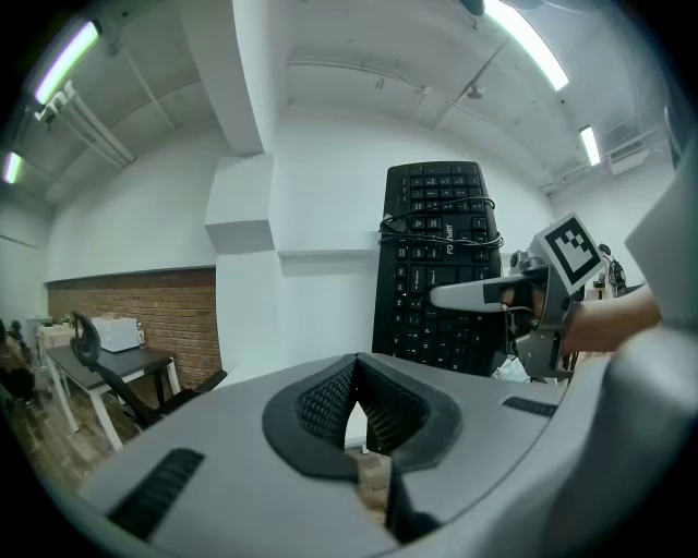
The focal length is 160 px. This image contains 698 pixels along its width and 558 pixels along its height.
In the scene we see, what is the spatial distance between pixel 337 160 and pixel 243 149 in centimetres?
70.9

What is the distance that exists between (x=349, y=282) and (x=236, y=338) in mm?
871

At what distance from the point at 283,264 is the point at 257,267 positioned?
9.08 inches

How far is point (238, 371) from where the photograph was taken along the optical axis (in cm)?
81.6

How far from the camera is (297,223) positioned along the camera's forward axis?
1057 mm

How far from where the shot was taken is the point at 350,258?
1.268 meters

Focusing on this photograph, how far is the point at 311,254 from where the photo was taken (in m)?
1.189

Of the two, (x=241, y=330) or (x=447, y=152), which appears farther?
(x=447, y=152)

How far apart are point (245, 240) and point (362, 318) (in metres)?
0.976

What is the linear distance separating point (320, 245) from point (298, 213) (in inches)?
11.14

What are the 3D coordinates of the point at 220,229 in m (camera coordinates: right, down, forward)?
(-0.780, -0.277, 0.815)

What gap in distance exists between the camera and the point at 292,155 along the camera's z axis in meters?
1.109

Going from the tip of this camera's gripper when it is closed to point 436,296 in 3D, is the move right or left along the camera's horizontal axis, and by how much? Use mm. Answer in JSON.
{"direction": "right", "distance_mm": 90}

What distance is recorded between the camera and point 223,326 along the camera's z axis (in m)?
0.867

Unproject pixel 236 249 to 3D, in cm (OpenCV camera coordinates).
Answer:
(-73.8, -17.0, 92.4)

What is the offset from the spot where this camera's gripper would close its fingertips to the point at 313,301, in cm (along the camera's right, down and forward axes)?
(-28.4, 13.7, 107.1)

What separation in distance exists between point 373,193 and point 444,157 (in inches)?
43.51

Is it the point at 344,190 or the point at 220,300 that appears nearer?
the point at 220,300

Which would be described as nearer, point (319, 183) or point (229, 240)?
point (229, 240)

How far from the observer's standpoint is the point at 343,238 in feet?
3.633

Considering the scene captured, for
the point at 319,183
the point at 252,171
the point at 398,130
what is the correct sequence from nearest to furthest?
the point at 252,171 → the point at 319,183 → the point at 398,130

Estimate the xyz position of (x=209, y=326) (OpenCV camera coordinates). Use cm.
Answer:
(-108.3, 39.2, 100.4)

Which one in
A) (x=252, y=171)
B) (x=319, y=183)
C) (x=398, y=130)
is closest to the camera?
(x=252, y=171)

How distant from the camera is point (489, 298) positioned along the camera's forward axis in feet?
0.449

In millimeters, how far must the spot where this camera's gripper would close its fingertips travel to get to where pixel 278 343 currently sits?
1001

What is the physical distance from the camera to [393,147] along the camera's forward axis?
1.309 m

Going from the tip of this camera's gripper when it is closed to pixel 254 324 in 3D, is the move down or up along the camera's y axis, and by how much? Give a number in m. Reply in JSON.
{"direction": "down", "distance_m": 0.248}
